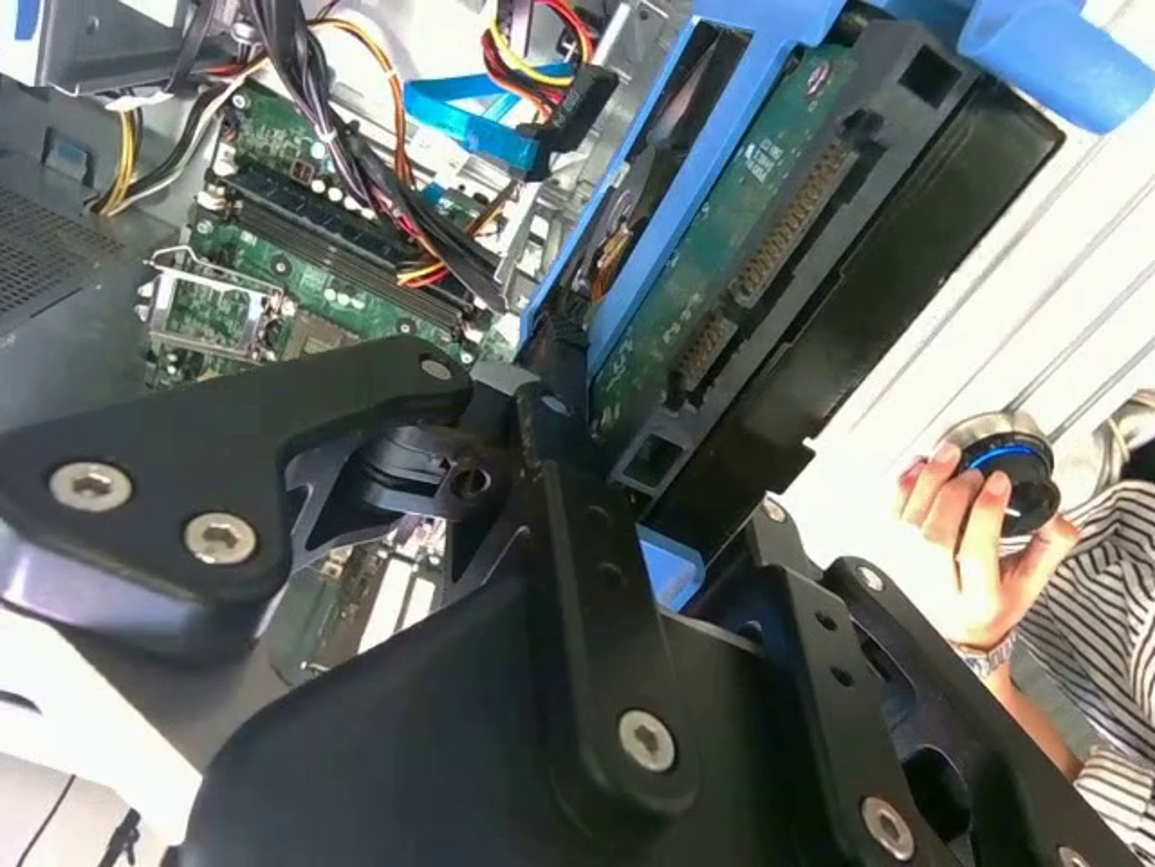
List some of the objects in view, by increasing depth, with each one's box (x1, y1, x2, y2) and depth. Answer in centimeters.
1. green motherboard: [150, 87, 516, 388]; 41.2 cm
2. black round knob: [944, 412, 1061, 538]; 44.0 cm
3. green motherboard: [267, 545, 386, 686]; 45.9 cm
4. wristwatch: [953, 630, 1018, 679]; 49.4 cm

